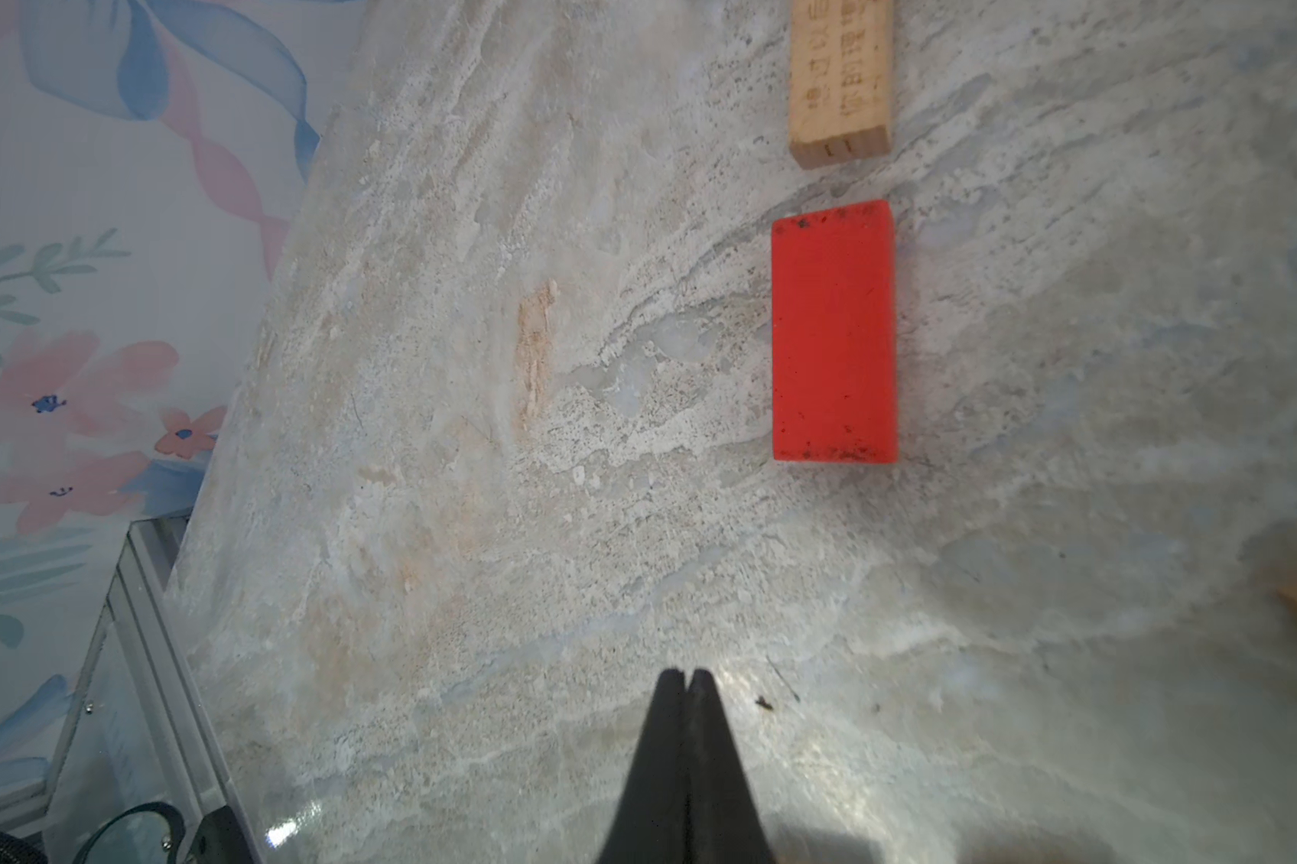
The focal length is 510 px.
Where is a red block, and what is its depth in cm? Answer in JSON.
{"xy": [833, 317], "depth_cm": 12.9}
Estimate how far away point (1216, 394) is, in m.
0.107
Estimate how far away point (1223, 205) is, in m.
0.108
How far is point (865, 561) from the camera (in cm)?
13.8
